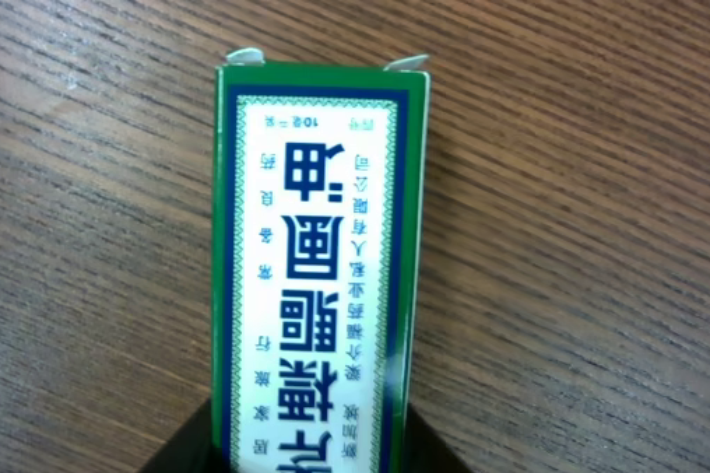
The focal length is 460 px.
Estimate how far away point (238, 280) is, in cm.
7.0
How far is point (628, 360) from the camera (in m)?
0.097
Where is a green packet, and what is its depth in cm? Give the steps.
Location: (319, 123)
Opposite edges: (212, 275), (415, 282)
Span in the image = √((415 − 212)² + (282 − 275)²) = 203 px
Physical span ≈ 3.1 cm
Distance from the camera = focal length × physical span ÷ span in the image = 460 × 3.1 ÷ 203 = 7.0 cm
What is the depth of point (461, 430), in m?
0.098
